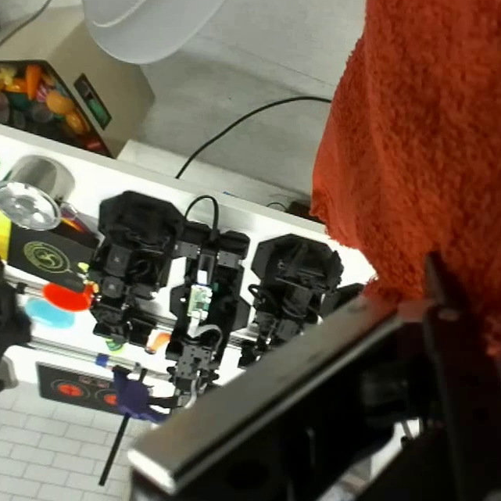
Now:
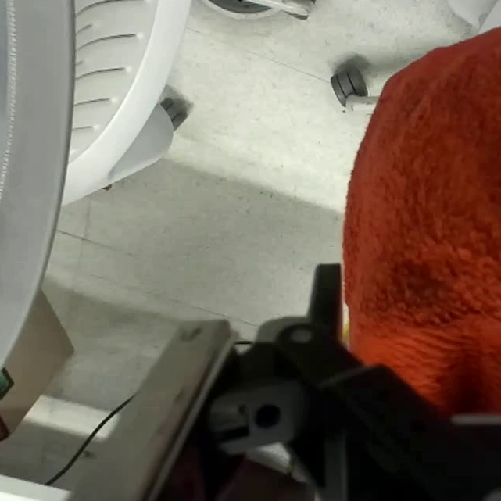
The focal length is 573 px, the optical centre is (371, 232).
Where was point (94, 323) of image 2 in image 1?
[173, 72]
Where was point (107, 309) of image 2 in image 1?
[185, 58]
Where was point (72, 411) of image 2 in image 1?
[154, 155]
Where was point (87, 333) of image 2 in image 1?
[167, 83]
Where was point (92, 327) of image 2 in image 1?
[171, 76]
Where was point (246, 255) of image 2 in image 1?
[319, 8]
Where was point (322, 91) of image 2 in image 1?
out of view
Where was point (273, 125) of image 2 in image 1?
out of view
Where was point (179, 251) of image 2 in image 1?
[254, 0]
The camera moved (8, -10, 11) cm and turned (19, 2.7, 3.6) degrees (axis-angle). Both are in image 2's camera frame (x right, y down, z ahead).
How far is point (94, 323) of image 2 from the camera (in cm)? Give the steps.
Match in image 1: (173, 72)
Lens distortion: small
Without the rotation = (173, 72) rotated by (-19, -2.7, -3.6) degrees = (145, 278)
Parallax in x = 145 − 94 = 51 px
Pixels from centre = 145 − 371 = -226 px
Depth = (focal length × move right − pixels from centre × move ahead) / parallax = (573 × 8 − (-226) × 11) / 51 = (4584 − (-2486)) / 51 = 7070 / 51 = 138.6 cm
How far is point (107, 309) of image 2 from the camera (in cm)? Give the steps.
Match in image 1: (185, 58)
Lens distortion: small
Without the rotation = (185, 58) rotated by (-19, -2.7, -3.6) degrees = (158, 264)
Parallax in x = 158 − 107 = 51 px
Pixels from centre = 158 − 371 = -213 px
Depth = (focal length × move right − pixels from centre × move ahead) / parallax = (573 × 8 − (-213) × 11) / 51 = (4584 − (-2343)) / 51 = 6927 / 51 = 135.8 cm
